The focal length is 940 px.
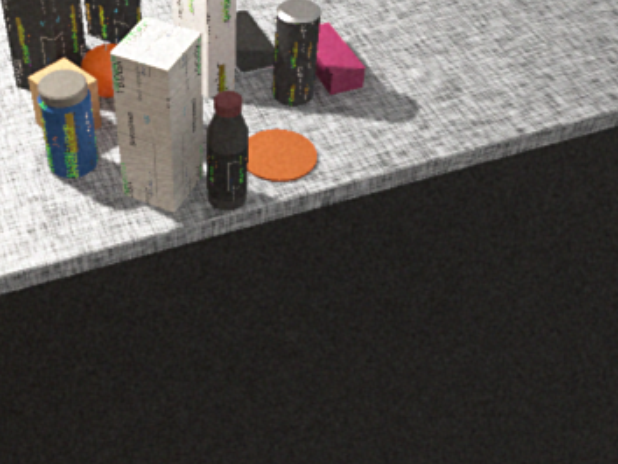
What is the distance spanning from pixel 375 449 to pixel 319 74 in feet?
2.240

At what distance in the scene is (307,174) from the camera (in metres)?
1.126

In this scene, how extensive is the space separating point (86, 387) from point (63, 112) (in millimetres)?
763

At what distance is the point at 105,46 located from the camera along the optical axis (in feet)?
3.813

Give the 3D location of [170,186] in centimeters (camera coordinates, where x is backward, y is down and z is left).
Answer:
(-103.7, -5.0, 15.3)

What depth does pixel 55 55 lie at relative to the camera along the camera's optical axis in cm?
114.2

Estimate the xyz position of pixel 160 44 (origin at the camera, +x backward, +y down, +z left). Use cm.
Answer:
(-94.9, -19.3, 15.1)

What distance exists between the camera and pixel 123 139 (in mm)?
1016

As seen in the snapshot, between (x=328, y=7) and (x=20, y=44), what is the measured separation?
0.462 metres

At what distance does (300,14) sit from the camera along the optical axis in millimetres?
1122

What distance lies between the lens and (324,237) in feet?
6.380

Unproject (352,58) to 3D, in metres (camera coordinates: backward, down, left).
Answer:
(-1.236, -0.225, -0.056)

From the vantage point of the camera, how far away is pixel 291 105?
1.207m

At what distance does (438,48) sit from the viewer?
1.320 m

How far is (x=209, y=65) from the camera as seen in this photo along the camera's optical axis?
117.7cm

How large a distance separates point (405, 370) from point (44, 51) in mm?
905
